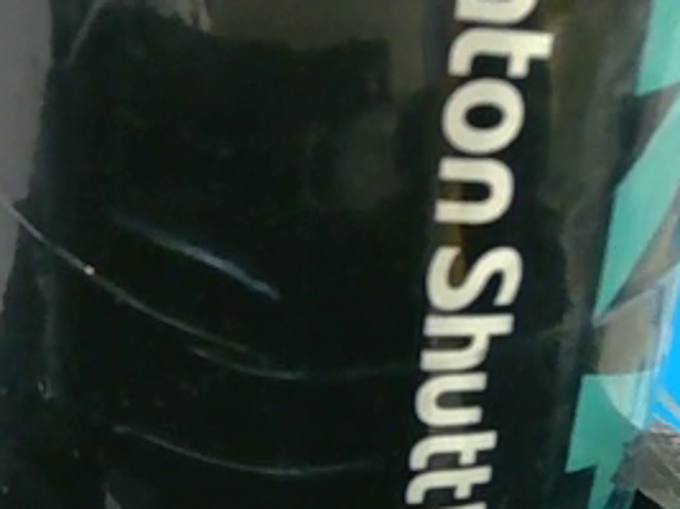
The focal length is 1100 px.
What's the distance from my viewpoint to pixel 370,479 (centimeters)? Reply in plain English.
=> Roughly 7.2 cm.
How far does pixel 29,245 lie from the point of view of this shot (centimeters)? Reply in plain English.
=> I'd estimate 6.8 cm.
Depth to pixel 212,85, please. (in centimeters) Reply in plain English.
=> About 6.0 cm from the camera.
Is pixel 398,230 less than 4 cm from the camera? Write 1 for yes and 0 for no.
=> 0
Camera-to-pixel 21,393 range (centimeters)? Reply in plain English.
=> Pixel 21,393 sits about 7.4 cm away.
